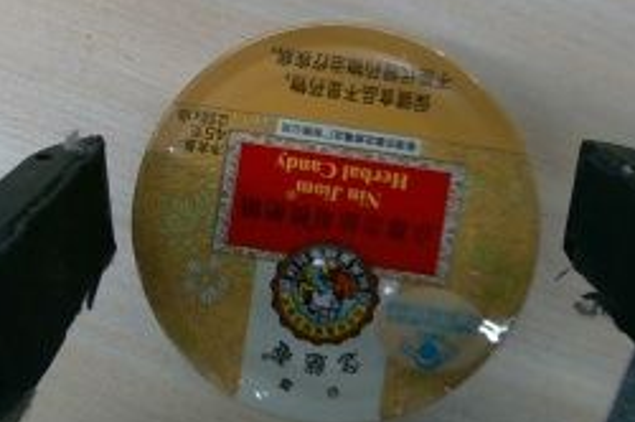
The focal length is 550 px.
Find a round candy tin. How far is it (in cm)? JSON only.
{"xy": [339, 209], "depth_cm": 9.6}
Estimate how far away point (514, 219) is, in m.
0.096
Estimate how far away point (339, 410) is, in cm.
9.7
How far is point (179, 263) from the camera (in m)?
0.096
